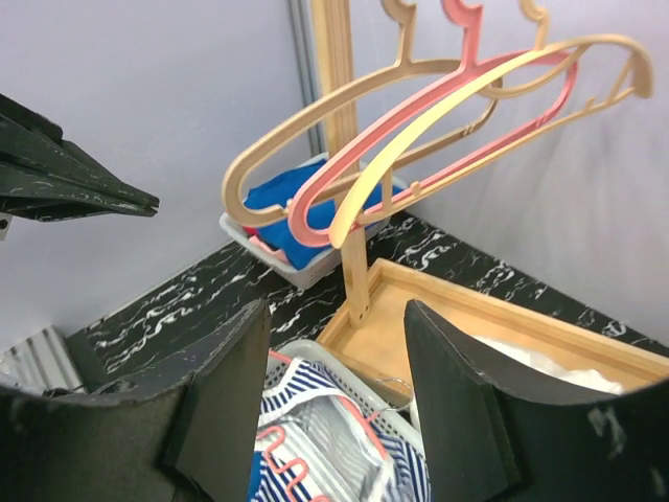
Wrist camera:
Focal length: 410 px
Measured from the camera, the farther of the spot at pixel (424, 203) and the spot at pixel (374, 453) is the spot at pixel (424, 203).
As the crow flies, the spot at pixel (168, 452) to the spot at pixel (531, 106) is 69.2cm.
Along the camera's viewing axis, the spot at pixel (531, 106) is 61.9cm out.
